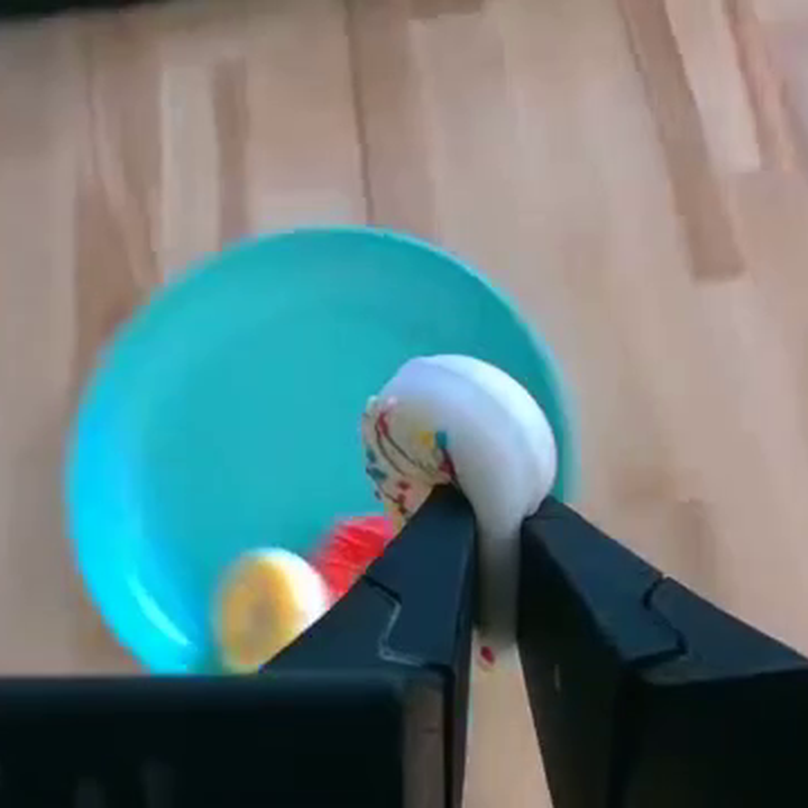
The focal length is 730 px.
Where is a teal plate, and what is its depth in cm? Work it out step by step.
Location: (169, 427)
Endpoints: (67, 533), (517, 313)
Size in pixels = √((517 - 67)² + (533 - 313)²) = 501 px
Actual size ≈ 19.7 cm
Distance = focal length · actual size / size in pixels = 730 · 19.7 / 501 = 28.7 cm
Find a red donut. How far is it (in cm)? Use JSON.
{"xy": [355, 546], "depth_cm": 27.9}
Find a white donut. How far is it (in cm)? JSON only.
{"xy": [467, 441], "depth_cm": 10.5}
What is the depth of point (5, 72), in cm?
37.3
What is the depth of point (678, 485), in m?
0.301
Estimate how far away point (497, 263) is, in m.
0.334
